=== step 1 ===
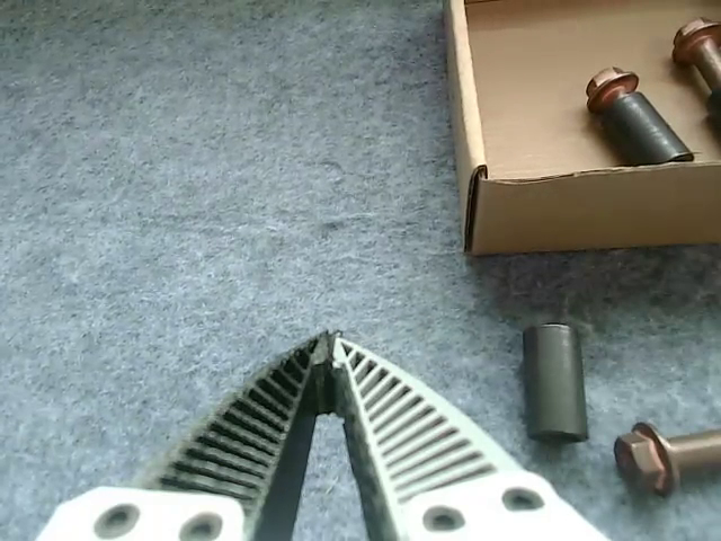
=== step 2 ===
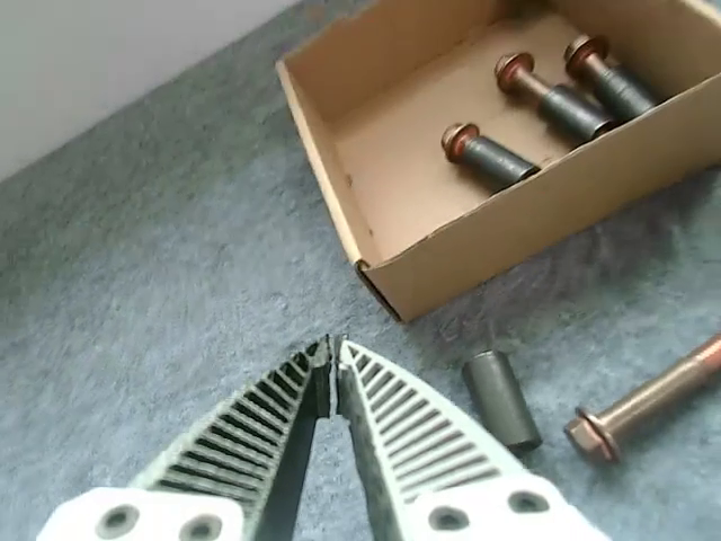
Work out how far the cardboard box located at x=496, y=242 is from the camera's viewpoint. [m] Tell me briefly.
That's 0.199m.

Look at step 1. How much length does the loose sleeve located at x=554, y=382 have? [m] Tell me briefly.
About 0.035m, I think.

